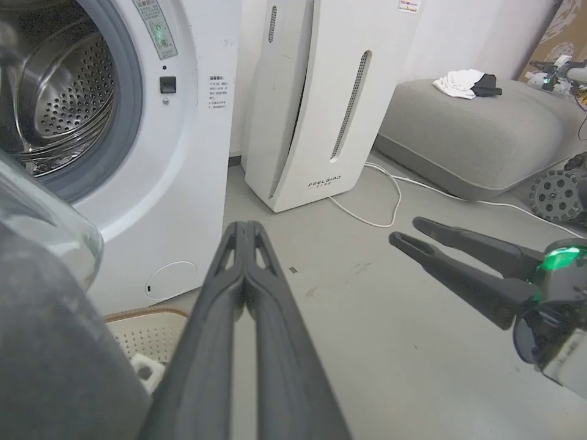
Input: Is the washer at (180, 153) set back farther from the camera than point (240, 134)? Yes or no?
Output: No.
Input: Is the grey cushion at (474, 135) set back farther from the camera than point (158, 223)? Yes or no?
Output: Yes.
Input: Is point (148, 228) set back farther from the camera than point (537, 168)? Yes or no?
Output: No.
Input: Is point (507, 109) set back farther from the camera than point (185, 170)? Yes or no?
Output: Yes.
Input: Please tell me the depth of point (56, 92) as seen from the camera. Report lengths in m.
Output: 0.527
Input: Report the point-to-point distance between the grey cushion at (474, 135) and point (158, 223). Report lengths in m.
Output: 1.054
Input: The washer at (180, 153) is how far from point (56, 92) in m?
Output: 0.350
